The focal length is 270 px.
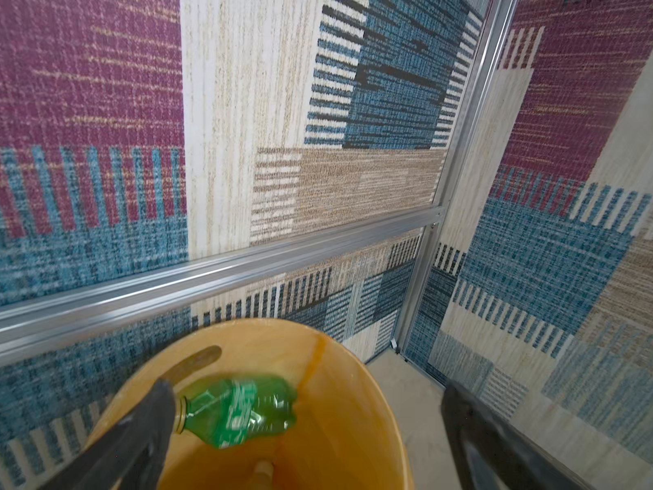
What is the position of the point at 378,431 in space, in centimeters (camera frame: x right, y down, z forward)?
(4.9, 16.8, 27.3)

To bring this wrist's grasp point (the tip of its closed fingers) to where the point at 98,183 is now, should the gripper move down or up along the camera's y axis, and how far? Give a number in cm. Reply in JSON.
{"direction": "up", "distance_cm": 9.4}

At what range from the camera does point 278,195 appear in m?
0.336

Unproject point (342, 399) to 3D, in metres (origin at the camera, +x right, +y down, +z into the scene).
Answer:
(0.018, 0.171, 0.333)

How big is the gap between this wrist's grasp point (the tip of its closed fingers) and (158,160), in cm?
22.6

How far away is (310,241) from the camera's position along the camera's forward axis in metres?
0.376

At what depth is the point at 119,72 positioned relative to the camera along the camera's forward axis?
18.6 centimetres

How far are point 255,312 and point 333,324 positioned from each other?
8.45 inches

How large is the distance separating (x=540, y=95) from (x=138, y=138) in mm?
626

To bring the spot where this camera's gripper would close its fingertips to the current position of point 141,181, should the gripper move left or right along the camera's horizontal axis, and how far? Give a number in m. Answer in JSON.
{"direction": "left", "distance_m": 0.153}

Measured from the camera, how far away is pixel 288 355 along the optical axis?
368 mm

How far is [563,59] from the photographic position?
18.57 inches

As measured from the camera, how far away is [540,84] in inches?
19.67

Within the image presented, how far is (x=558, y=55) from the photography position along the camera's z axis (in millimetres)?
474

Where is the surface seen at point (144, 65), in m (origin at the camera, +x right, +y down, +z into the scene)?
(-0.138, -0.127, 0.194)

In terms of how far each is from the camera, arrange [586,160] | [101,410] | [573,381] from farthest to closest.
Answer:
1. [573,381]
2. [586,160]
3. [101,410]

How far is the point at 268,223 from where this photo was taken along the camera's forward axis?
34.5 centimetres

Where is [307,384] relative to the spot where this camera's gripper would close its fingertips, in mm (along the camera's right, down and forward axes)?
(-20, 128, 280)

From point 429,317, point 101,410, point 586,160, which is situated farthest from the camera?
point 429,317

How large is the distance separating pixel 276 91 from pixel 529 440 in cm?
81.4

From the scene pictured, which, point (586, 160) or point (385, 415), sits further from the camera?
point (586, 160)

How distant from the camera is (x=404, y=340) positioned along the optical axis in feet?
2.641

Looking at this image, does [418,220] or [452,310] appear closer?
[418,220]

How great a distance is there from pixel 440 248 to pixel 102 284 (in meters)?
0.662

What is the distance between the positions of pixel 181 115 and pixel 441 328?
0.726 metres

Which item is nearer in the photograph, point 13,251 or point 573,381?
point 13,251

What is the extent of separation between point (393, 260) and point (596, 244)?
33.7cm
